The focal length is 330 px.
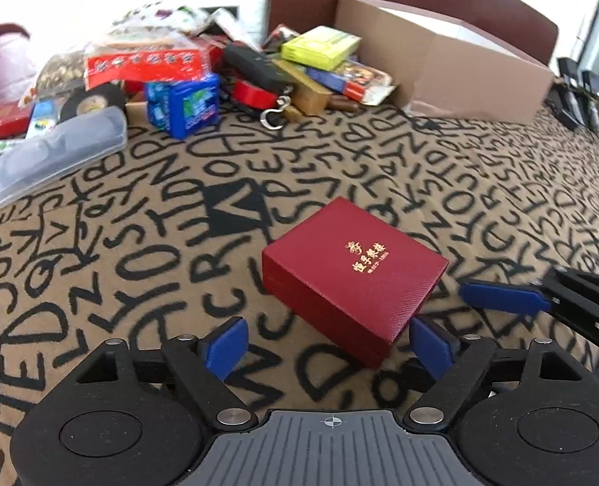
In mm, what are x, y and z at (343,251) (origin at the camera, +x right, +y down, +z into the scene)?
(23, 5, 168)

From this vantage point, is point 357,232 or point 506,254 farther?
point 506,254

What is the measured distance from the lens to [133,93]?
30.7cm

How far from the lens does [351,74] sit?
1.217ft

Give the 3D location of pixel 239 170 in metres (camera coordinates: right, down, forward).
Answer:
(-0.050, -0.060, 0.264)

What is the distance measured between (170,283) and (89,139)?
0.172 m

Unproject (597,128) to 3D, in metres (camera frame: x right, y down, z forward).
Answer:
(0.810, -0.323, 0.579)

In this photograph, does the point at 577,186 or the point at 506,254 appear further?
the point at 577,186

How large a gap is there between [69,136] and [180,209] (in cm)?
14.6

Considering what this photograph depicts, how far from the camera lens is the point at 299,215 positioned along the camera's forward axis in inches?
9.32

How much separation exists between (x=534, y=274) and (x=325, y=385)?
0.191m

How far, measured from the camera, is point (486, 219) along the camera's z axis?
0.257 m

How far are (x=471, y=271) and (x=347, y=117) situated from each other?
23.2cm

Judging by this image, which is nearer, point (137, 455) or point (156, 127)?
point (137, 455)

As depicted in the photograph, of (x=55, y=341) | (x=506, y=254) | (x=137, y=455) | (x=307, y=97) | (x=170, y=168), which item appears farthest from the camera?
(x=307, y=97)

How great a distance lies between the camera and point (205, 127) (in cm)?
30.8

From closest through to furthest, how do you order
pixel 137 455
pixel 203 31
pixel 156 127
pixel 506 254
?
pixel 137 455 < pixel 506 254 < pixel 156 127 < pixel 203 31

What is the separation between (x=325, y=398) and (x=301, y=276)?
6.2 centimetres

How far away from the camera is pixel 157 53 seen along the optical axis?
22.4cm

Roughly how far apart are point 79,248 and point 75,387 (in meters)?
0.166

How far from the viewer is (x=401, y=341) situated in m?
0.173

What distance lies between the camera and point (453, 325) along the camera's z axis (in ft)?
0.596

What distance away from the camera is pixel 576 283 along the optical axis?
14.5 cm
